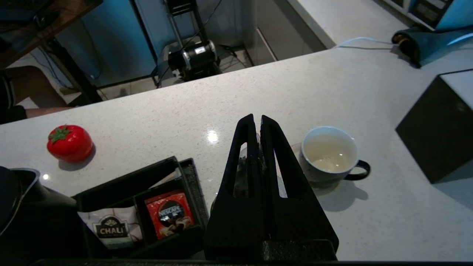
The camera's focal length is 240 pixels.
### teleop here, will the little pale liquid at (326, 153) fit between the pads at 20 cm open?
Yes

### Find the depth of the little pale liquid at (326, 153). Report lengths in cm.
Its depth is about 40.8 cm.

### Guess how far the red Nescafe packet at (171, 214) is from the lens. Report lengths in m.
It's 0.404 m away.

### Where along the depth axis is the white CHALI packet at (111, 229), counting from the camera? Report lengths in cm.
37.7 cm or so.

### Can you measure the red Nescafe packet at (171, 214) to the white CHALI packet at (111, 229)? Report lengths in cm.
Around 9.3 cm.

